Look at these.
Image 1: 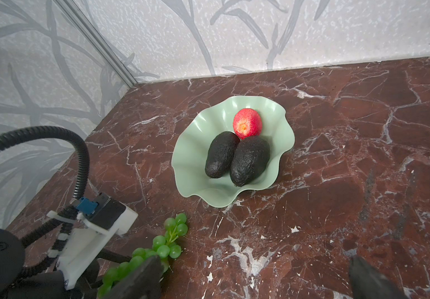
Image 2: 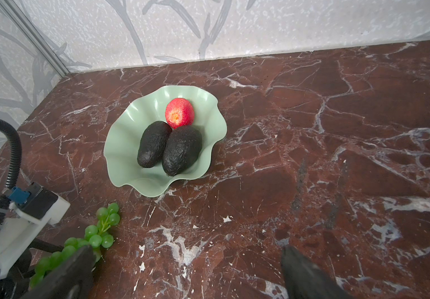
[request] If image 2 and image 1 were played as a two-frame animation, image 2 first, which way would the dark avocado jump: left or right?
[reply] Right.
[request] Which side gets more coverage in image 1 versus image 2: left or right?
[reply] Left.
